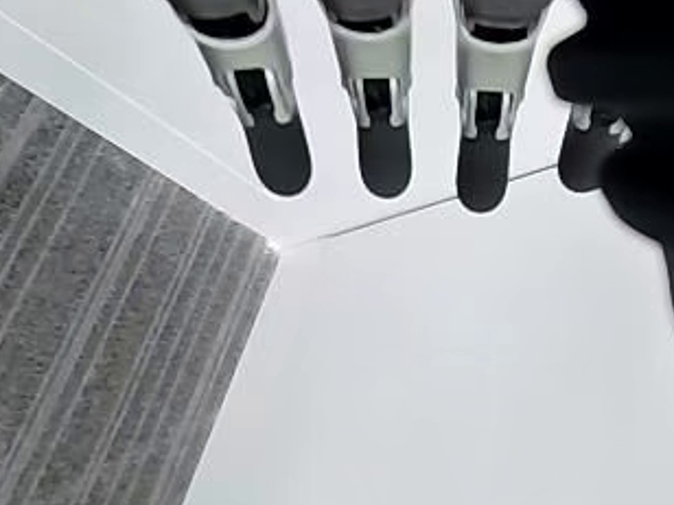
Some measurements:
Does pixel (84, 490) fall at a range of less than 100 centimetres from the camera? yes
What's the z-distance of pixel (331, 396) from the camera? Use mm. around 619 millimetres
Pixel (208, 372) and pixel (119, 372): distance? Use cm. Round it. around 9 centimetres
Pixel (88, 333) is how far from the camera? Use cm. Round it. around 72 centimetres
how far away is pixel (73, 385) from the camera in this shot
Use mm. around 707 millimetres
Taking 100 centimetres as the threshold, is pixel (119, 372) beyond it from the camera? no
